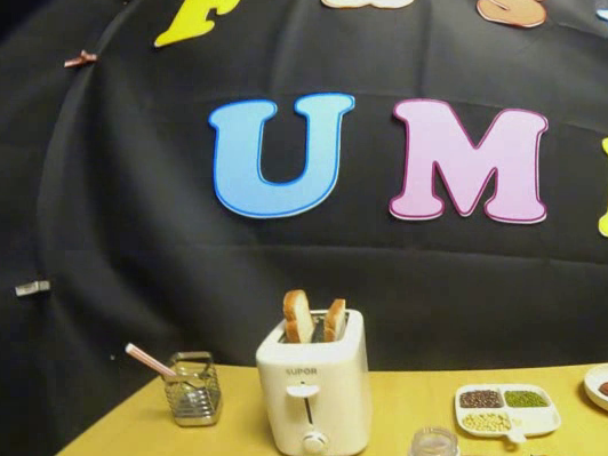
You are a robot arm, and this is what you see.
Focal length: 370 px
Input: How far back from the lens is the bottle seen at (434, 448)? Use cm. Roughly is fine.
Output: approximately 16 cm
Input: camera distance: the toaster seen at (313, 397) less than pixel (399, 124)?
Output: yes
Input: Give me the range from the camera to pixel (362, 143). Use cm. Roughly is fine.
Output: approximately 75 cm
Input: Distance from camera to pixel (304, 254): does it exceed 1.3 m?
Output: no
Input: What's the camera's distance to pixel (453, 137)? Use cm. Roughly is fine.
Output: approximately 72 cm
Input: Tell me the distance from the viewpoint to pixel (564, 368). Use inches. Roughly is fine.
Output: approximately 21 in
